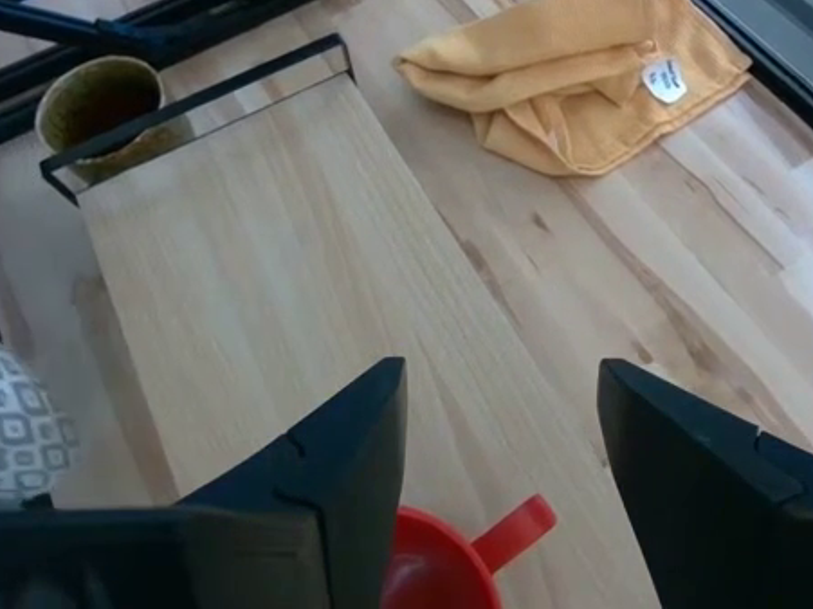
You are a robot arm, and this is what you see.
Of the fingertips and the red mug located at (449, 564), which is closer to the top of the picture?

The fingertips

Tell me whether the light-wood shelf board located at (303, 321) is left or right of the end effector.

Left

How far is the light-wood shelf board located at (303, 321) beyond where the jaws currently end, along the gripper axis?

21.4cm

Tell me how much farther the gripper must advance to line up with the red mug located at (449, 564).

6.9cm

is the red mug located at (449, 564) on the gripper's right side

Nope

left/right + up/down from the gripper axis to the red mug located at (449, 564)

1.6cm to the left and 11.7cm down

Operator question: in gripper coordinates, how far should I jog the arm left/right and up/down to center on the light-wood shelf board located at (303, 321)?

10.3cm to the left and 8.5cm down

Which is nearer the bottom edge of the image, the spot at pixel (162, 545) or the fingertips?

The spot at pixel (162, 545)

